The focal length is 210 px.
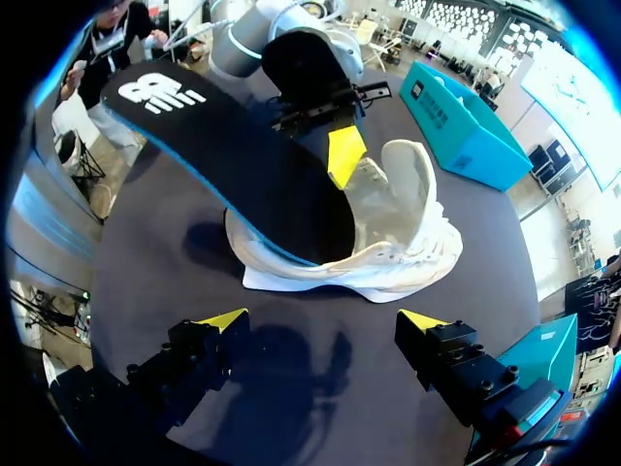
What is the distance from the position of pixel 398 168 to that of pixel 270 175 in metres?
0.099

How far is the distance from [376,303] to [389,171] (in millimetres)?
158

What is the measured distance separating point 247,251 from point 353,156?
10.4cm

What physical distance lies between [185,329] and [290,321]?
0.497 feet

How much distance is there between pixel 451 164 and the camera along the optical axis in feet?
1.178

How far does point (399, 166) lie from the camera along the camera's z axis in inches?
5.59

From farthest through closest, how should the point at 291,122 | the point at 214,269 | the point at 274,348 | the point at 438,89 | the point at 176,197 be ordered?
the point at 438,89
the point at 176,197
the point at 214,269
the point at 274,348
the point at 291,122

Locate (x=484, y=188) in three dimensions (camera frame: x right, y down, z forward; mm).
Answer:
(418, -130, 401)

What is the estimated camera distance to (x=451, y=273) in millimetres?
276

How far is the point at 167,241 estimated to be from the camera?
0.214 meters

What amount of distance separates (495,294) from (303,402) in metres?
0.374

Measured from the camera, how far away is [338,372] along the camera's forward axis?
0.641 feet

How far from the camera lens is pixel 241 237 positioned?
0.473ft

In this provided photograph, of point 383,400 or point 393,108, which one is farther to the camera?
point 393,108

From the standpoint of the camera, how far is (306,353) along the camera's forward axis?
19.9 centimetres

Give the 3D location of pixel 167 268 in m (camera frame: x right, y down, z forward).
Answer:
(-0.199, 0.038, 0.201)

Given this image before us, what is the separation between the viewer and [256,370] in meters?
0.181

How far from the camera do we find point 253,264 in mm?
159

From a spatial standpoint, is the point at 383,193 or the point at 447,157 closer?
the point at 383,193

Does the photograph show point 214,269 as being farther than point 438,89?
No

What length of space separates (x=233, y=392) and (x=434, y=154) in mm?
559

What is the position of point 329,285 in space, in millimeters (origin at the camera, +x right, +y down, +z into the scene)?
(6, 55, 235)

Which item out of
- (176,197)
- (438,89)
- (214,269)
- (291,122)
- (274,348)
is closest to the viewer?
(291,122)
